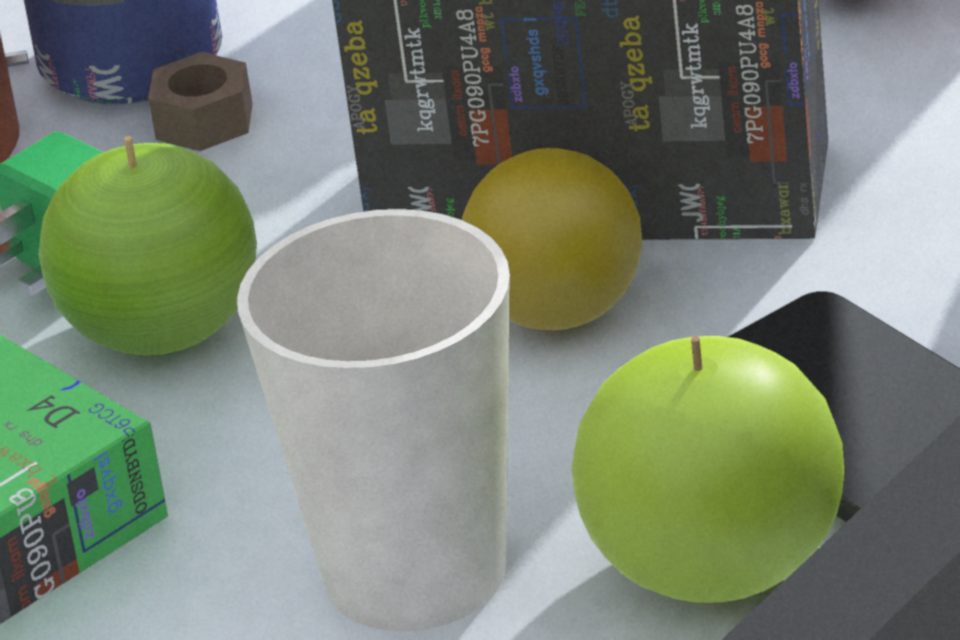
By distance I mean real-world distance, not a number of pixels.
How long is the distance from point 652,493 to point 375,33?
22.7 cm

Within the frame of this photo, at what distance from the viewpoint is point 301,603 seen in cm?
123.3

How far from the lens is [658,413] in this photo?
1177 mm

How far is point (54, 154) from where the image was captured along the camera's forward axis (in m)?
1.373

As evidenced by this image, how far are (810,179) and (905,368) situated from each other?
0.089 metres

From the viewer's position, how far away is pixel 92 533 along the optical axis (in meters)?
1.253

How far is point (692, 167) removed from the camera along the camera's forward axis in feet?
4.418

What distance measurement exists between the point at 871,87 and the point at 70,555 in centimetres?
34.1

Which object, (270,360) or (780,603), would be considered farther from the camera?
(270,360)

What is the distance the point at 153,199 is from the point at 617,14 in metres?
0.155

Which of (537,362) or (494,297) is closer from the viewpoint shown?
(494,297)

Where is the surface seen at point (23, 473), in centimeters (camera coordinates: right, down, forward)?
(-13.3, 4.5, 123.8)

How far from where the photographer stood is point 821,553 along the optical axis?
688mm

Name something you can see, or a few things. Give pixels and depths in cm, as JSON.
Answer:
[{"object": "ball", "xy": [559, 235], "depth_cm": 129.4}]

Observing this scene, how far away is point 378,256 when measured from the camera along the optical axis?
121.5 centimetres

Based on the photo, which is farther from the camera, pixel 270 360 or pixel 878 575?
pixel 270 360

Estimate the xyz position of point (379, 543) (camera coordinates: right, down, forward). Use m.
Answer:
(-0.028, 0.063, 1.195)

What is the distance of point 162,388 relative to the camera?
4.358ft
